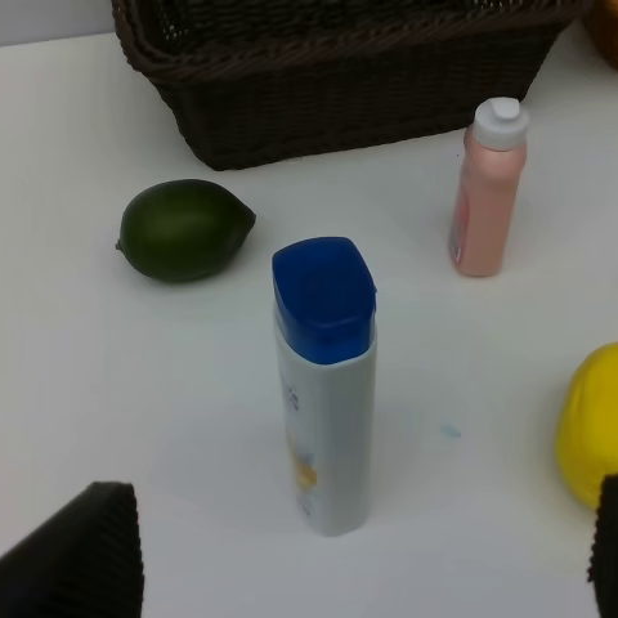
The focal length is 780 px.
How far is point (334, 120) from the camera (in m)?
0.521
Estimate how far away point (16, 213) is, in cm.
51.3
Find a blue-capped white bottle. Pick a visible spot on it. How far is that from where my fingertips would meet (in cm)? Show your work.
Where the fingertips would meet: at (366, 504), depth ≈ 12.4 cm
Blue-capped white bottle: at (328, 385), depth ≈ 26.9 cm
Ahead = object depth - fingertip depth = 26.9 - 12.4 = 14.5 cm
Right of the fingertips ≈ -0.9 cm
Down from the fingertips ≈ -0.6 cm
Total distance = √(ahead² + right² + down²) = √(14.5² + (-0.9)² + (-0.6)²) = 14.5 cm
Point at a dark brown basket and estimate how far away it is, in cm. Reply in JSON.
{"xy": [350, 103], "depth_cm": 51.1}
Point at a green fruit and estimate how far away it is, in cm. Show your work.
Position in the image: (186, 228)
Edges: (133, 198), (230, 262)
Span in the image = √((230 - 133)² + (262 - 198)²) = 116 px
True span ≈ 6.6 cm
Depth = focal length × true span / span in the image = 780 × 6.6 / 116 = 44.4 cm
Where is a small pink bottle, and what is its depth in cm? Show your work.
Position in the image: (488, 195)
Edges: (460, 183), (517, 191)
Span in the image = √((517 - 460)² + (191 - 183)²) = 58 px
True span ≈ 3.2 cm
Depth = focal length × true span / span in the image = 780 × 3.2 / 58 = 43.0 cm
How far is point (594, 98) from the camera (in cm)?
59.2
